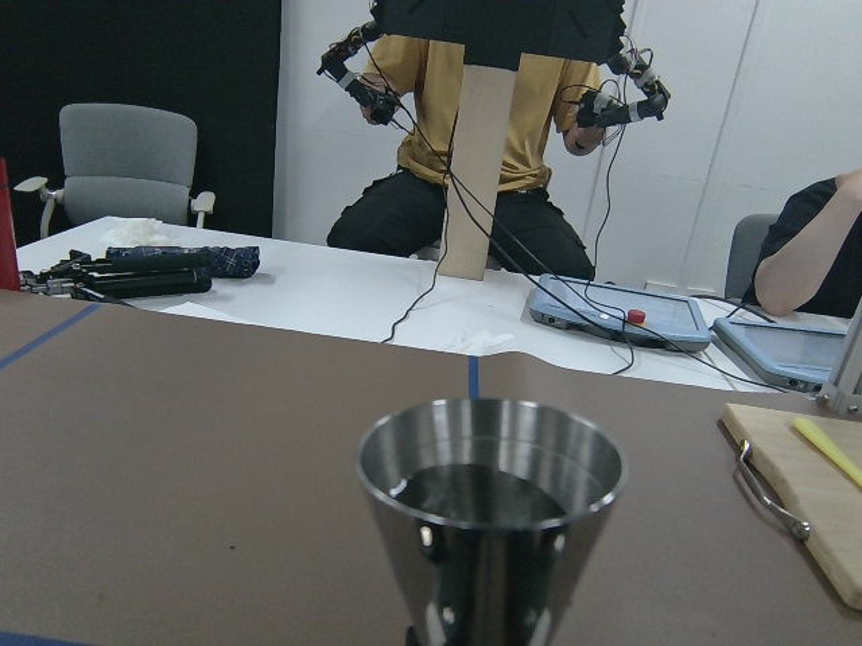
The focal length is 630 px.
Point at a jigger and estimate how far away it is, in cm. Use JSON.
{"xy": [492, 491], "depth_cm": 14.0}
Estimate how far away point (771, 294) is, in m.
1.277
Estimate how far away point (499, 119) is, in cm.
114.0
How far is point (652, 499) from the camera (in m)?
0.464
